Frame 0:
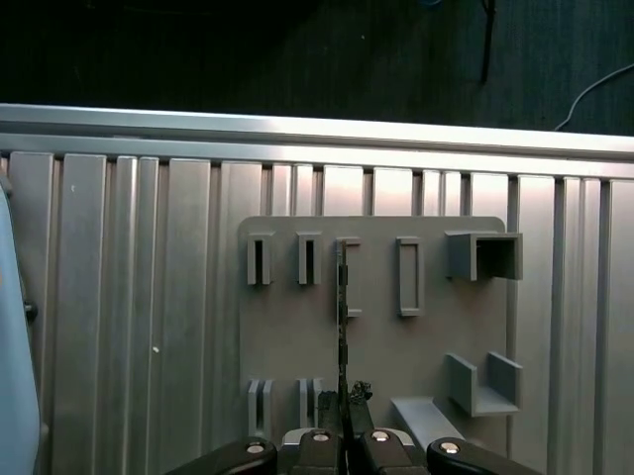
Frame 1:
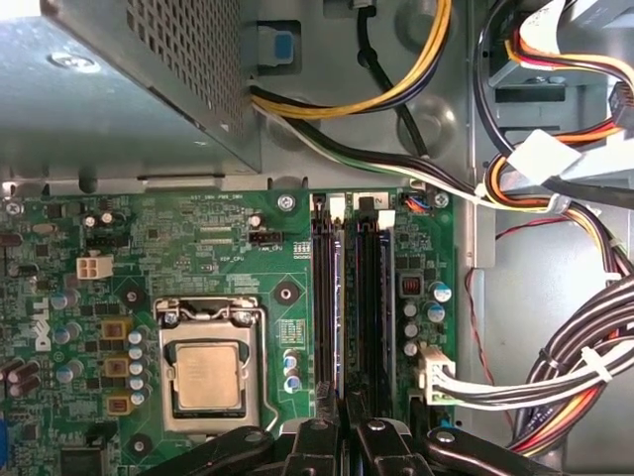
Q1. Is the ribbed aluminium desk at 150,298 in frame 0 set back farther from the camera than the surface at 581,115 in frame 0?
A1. no

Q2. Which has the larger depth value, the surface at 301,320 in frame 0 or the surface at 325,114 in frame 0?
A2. surface at 325,114 in frame 0

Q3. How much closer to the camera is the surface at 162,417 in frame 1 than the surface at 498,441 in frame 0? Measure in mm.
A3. 116

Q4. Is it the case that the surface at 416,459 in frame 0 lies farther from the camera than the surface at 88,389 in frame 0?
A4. no

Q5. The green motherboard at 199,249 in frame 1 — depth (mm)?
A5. 190

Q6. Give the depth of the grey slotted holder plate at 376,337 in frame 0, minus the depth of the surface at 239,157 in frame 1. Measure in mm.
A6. 152

